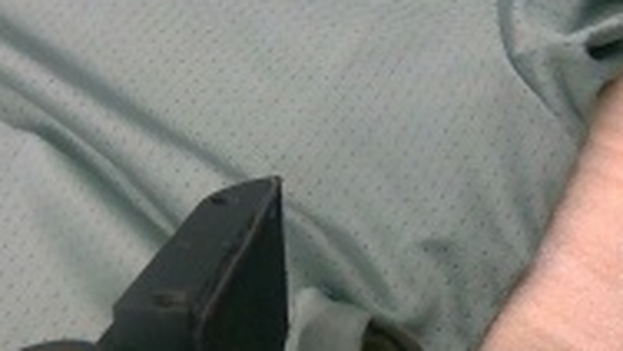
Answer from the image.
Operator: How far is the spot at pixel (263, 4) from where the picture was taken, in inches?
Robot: Looks like 6.8 in.
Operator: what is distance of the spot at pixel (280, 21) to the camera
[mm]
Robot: About 170 mm from the camera.
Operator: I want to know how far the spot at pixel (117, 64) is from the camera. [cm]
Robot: Roughly 17.1 cm.
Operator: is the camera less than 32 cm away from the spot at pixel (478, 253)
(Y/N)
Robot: Y
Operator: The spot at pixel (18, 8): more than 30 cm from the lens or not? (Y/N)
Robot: N
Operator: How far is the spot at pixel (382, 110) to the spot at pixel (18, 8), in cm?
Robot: About 9.4 cm apart.
